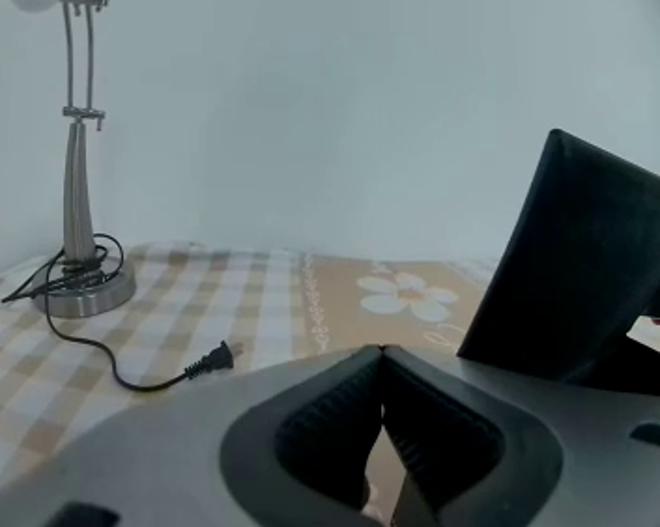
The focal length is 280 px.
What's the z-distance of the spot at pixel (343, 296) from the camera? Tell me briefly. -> 0.451 m, roughly.
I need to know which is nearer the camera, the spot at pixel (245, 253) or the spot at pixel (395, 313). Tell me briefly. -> The spot at pixel (395, 313), by the look of it.
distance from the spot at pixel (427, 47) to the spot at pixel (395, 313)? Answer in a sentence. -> They're about 0.558 m apart.
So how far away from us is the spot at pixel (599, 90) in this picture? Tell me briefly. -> Roughly 0.569 m from the viewpoint.
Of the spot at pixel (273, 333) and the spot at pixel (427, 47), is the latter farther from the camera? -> Yes.
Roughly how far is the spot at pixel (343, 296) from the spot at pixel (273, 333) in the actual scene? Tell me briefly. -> Straight line: 0.141 m.
